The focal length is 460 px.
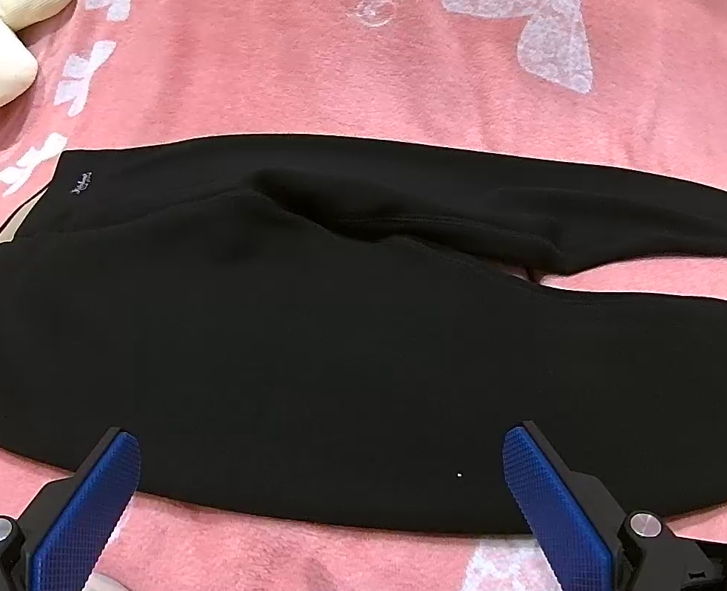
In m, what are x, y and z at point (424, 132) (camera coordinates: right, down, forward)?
(0.070, -0.181, 0.486)

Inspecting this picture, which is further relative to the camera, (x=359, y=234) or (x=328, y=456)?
(x=359, y=234)

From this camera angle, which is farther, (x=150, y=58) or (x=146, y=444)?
(x=150, y=58)

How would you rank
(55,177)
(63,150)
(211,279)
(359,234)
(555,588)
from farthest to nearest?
(63,150) > (55,177) > (359,234) > (211,279) > (555,588)

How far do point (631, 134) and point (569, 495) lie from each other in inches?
21.21

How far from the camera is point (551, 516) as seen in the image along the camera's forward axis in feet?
0.284

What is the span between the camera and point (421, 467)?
0.660 ft

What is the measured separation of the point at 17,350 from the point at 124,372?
8.3 cm

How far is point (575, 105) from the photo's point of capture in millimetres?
487

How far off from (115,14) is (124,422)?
0.584m

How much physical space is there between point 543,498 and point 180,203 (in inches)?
11.82

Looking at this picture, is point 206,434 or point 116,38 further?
point 116,38

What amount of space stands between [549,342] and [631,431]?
0.241 feet

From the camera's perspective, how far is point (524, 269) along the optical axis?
0.354 m

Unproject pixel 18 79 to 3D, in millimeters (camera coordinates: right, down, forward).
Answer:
(-478, -313, 457)

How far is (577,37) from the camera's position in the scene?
471 millimetres

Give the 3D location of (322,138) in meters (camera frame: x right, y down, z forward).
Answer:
(-0.039, -0.157, 0.440)

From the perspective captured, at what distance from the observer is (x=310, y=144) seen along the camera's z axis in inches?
16.98

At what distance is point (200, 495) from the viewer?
0.607ft

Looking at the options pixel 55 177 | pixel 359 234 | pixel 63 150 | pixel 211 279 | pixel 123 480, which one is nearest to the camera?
pixel 123 480

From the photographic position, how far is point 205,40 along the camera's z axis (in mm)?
482

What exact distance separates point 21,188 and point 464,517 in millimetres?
559

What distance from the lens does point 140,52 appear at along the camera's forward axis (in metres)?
0.483
